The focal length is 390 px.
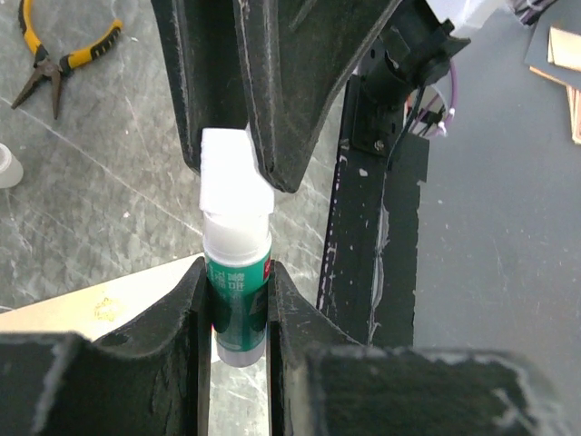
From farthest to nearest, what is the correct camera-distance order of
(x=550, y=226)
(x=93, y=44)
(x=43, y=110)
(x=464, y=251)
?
(x=550, y=226), (x=464, y=251), (x=93, y=44), (x=43, y=110)

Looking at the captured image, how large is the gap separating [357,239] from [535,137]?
0.356 meters

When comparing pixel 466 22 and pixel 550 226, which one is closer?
pixel 466 22

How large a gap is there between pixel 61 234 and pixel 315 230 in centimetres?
27.6

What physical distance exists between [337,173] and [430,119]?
0.167 meters

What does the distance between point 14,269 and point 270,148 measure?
0.382 meters

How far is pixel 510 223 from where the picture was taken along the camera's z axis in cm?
55.5

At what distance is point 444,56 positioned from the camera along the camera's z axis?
42.9 cm

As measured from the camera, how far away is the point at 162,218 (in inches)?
16.39

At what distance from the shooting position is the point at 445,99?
58.5 cm

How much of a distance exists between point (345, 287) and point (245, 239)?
37.1cm

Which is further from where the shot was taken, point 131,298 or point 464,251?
point 464,251

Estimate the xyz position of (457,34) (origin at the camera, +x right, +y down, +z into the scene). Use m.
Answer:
(0.168, -0.186, 0.408)

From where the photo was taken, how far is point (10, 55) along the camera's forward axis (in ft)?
1.370

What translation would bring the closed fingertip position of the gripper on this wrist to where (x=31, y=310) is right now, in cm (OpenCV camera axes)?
(-22.9, 6.9, 20.3)

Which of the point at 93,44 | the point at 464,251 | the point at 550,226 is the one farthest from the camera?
the point at 550,226

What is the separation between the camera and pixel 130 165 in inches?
16.64

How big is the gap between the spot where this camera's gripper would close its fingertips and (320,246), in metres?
0.319

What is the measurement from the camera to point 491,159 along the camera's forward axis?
581 millimetres

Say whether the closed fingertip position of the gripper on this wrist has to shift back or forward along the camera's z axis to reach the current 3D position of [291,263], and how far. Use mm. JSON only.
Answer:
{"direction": "forward", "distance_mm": 297}

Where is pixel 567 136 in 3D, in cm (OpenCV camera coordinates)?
(43.1, -12.7, 64.1)

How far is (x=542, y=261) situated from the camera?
0.553 metres

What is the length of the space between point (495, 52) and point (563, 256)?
1.100 ft

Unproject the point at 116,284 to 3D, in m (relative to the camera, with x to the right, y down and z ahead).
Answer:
(-0.175, 0.067, 0.380)

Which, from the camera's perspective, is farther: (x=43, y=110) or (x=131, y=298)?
(x=43, y=110)

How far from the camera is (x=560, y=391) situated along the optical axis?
1.638 feet

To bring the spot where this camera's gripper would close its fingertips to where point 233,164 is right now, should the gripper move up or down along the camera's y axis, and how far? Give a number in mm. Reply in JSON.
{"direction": "up", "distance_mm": 31}
